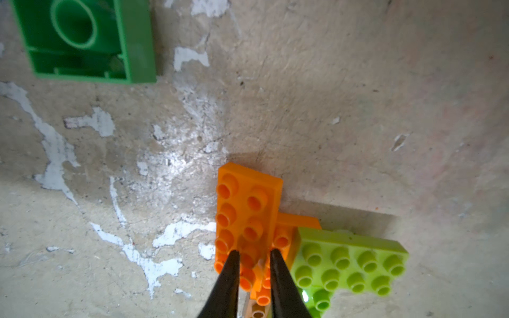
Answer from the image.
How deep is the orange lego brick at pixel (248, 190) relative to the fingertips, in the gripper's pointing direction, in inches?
0.4

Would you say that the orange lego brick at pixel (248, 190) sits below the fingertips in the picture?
no

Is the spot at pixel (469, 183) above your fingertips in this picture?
yes

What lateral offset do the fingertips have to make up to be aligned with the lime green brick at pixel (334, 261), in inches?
right 1.7

